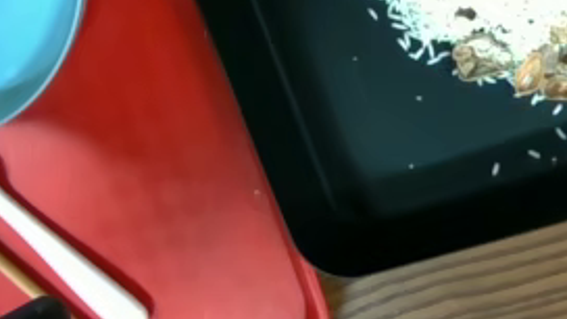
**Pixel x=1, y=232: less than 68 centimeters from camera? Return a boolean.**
True

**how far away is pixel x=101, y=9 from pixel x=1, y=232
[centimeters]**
13.7 centimeters

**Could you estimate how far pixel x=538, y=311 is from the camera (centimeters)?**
32.5 centimeters

